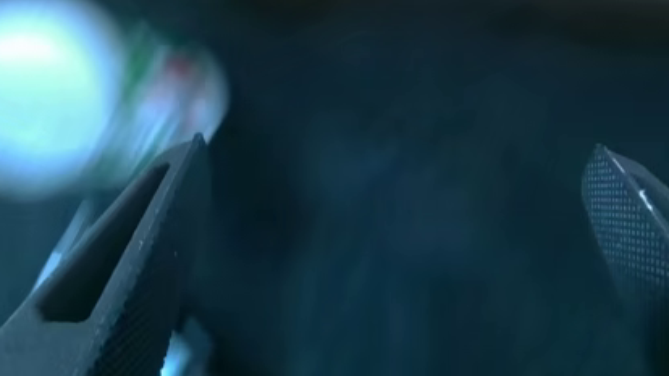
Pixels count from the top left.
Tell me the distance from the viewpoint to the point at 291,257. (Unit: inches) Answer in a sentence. The point at 291,257 sits about 10.0 inches away.
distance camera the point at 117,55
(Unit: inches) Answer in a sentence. I'd say 10.3 inches.
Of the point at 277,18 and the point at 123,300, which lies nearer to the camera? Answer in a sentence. The point at 123,300 is the nearer one.
